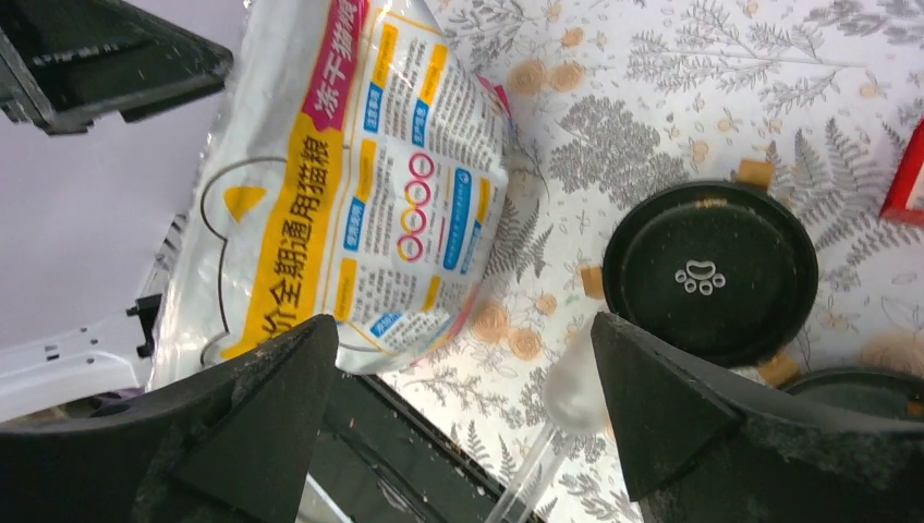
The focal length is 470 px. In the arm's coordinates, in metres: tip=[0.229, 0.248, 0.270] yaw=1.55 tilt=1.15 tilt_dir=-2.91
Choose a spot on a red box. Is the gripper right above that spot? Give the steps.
Red box: pixel (902, 207)
Spot straight below the gripper: (629, 348)
Offset right in the image: about 0.172 m
Offset up in the image: about 0.080 m
Image right, in the arm's axes = (cos(yaw), sin(yaw)) = (cos(1.55), sin(1.55)) = (0.021, 1.000)
Image up, in the arm's axes = (-sin(yaw), cos(yaw)) = (-1.000, 0.021)
Move = offset right * image right + offset up * image up = 0.172 * (0.021, 1.000) + 0.080 * (-1.000, 0.021) = (-0.076, 0.174) m
Target = tip + move = (0.229, 0.248) + (-0.076, 0.174) = (0.153, 0.422) m
Length of the move = sqrt((-0.076)^2 + 0.174^2) = 0.190 m
Lined up (within 0.02 m)? 0.190 >= 0.02, so no
